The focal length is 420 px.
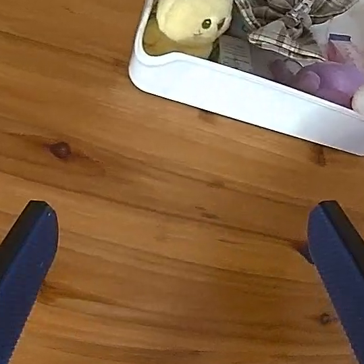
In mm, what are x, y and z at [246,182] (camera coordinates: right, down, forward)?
(62, 1, 397)

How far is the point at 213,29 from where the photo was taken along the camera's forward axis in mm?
345

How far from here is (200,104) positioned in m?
0.39

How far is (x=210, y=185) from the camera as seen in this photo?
38.3 centimetres

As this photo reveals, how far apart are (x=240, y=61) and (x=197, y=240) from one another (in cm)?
17.3

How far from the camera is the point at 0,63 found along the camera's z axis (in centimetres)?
34.3

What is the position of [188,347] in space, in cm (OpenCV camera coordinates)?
(0.6, 14.4, 33.6)

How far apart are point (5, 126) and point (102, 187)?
9.9 centimetres

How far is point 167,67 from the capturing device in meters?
0.34

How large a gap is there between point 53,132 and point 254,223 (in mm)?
201

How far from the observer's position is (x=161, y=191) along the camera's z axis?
36.6 centimetres

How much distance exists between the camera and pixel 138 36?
325 millimetres

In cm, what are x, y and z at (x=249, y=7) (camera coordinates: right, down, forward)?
(6.9, -17.2, 38.3)

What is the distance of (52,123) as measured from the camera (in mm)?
347

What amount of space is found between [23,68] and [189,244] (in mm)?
218

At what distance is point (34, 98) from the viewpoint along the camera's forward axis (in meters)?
0.35

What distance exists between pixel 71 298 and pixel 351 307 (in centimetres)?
26.6

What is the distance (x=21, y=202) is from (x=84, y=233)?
0.188 feet
